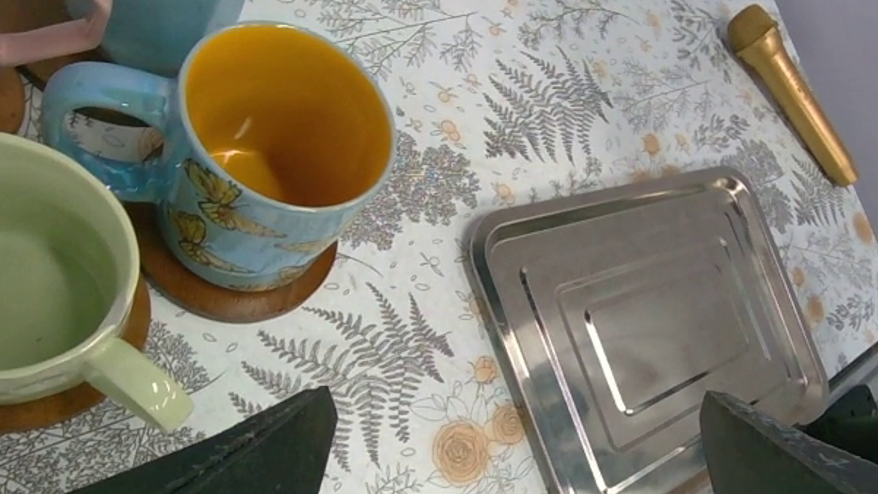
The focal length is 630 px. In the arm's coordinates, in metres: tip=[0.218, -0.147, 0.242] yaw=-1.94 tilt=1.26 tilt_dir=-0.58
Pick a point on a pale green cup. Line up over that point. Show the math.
Pale green cup: at (3, 284)
Going straight down, the gripper lands at: (282, 477)
Error right in the picture ≈ -0.134 m
Error up in the picture ≈ 0.077 m
Picture right, in the arm's axes = (cos(yaw), sin(yaw)) = (cos(-1.94), sin(-1.94)) = (-0.361, -0.933)
Picture up, in the arm's axes = (-sin(yaw), cos(yaw)) = (0.933, -0.361)
Move = error right × picture right + error up × picture up = -0.134 × (-0.361, -0.933) + 0.077 × (0.933, -0.361) = (0.120, 0.097) m
Goal = tip + move = (0.218, -0.147) + (0.120, 0.097) = (0.338, -0.050) m
Length of the move = √(0.120² + 0.097²) = 0.154 m
Lined up already (within 0.02 m)? 0.154 ≥ 0.02, so no
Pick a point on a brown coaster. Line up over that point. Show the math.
Brown coaster: at (231, 298)
Going straight down, the gripper lands at: (282, 477)
Error right in the picture ≈ -0.040 m
Error up in the picture ≈ 0.090 m
Picture right, in the arm's axes = (cos(yaw), sin(yaw)) = (cos(-1.94), sin(-1.94)) = (-0.361, -0.933)
Picture up, in the arm's axes = (-sin(yaw), cos(yaw)) = (0.933, -0.361)
Move = error right × picture right + error up × picture up = -0.040 × (-0.361, -0.933) + 0.090 × (0.933, -0.361) = (0.098, 0.005) m
Goal = tip + move = (0.218, -0.147) + (0.098, 0.005) = (0.316, -0.142) m
Length of the move = √(0.098² + 0.005²) = 0.098 m
Lined up already (within 0.02 m)? 0.098 ≥ 0.02, so no
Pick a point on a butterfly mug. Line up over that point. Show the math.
Butterfly mug: at (272, 138)
Going straight down, the gripper lands at: (282, 477)
Error right in the picture ≈ -0.037 m
Error up in the picture ≈ 0.170 m
Picture right, in the arm's axes = (cos(yaw), sin(yaw)) = (cos(-1.94), sin(-1.94)) = (-0.361, -0.933)
Picture up, in the arm's axes = (-sin(yaw), cos(yaw)) = (0.933, -0.361)
Move = error right × picture right + error up × picture up = -0.037 × (-0.361, -0.933) + 0.170 × (0.933, -0.361) = (0.172, -0.027) m
Goal = tip + move = (0.218, -0.147) + (0.172, -0.027) = (0.390, -0.174) m
Length of the move = √(0.172² + (-0.027)²) = 0.174 m
Lined up already (within 0.02 m)? 0.174 ≥ 0.02, so no
